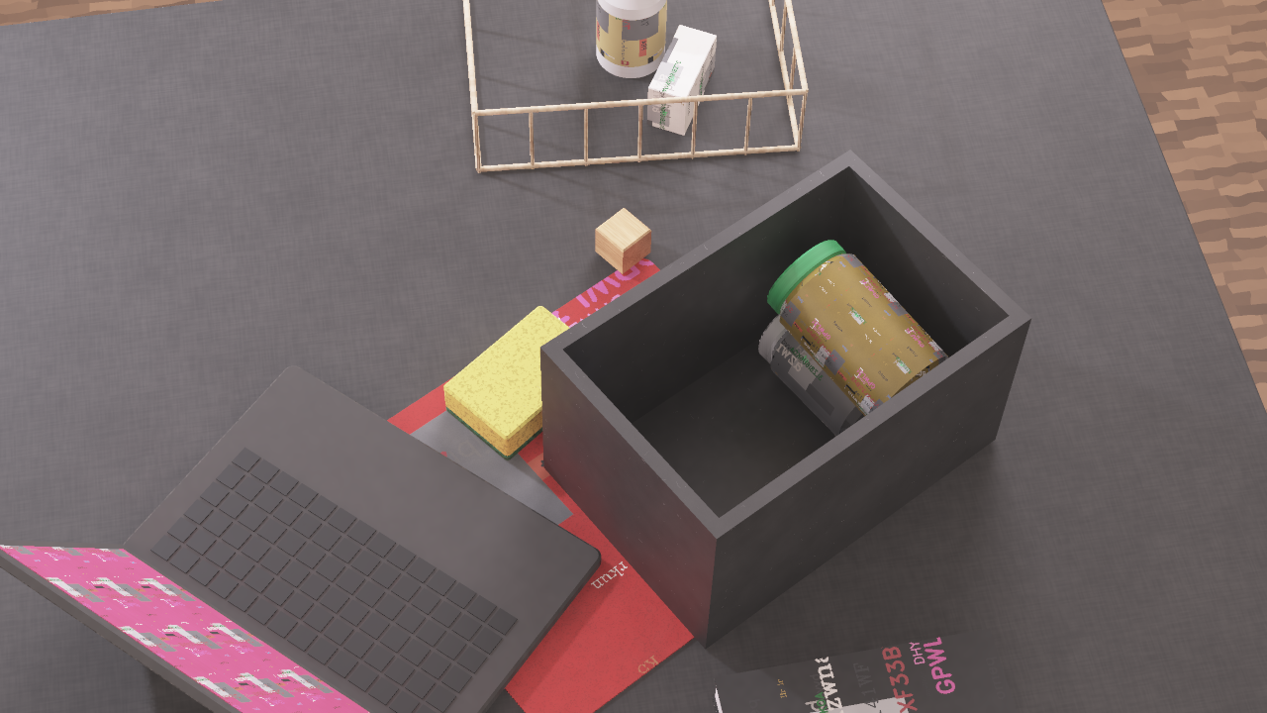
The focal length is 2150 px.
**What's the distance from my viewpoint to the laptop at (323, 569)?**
1.63 m

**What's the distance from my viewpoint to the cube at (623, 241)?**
1.78 m

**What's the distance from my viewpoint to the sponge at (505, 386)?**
1.69 m

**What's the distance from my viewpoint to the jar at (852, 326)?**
1.60 m

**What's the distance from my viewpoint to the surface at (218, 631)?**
1.55 m

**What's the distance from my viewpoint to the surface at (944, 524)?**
1.67 m

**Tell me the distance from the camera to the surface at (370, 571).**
1.63 m

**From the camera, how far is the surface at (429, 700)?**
1.57 m

